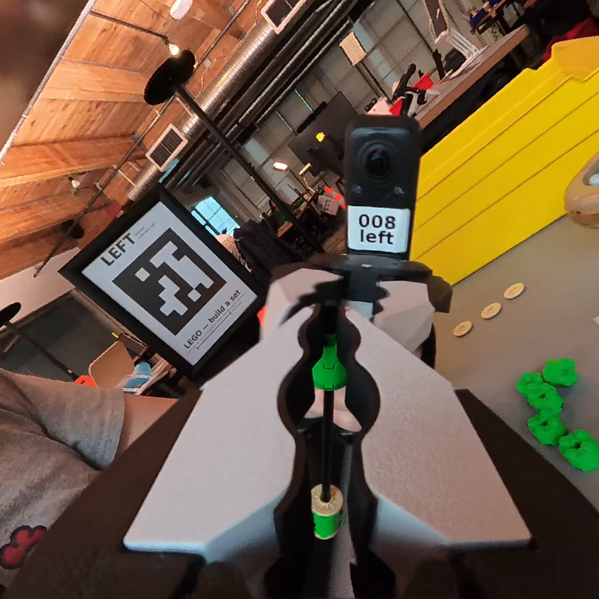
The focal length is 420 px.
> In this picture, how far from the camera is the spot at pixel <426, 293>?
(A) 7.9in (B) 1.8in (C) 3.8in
A
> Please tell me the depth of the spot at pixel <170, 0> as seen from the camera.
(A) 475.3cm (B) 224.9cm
A
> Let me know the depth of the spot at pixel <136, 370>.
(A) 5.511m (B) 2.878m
B
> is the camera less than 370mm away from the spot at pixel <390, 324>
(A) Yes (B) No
A
